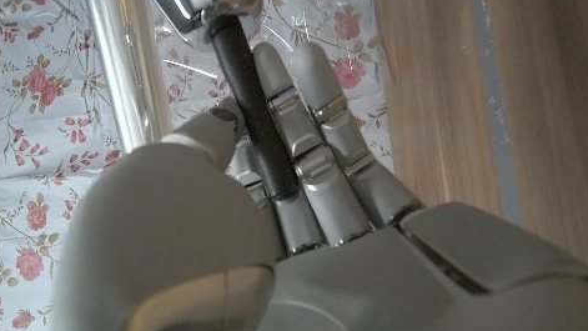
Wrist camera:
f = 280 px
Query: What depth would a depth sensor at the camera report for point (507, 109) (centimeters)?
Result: Around 24.0 cm.
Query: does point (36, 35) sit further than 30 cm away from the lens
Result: yes
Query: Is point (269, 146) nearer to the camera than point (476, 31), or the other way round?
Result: Point (269, 146) is the nearer one.
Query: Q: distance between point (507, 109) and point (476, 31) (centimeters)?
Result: Looks like 7.4 cm.
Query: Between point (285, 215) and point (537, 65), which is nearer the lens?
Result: Point (285, 215) is closer to the camera.
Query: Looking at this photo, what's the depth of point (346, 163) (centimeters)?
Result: Close to 11.3 cm.
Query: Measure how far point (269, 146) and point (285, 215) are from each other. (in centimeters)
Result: Approximately 2.6 cm.
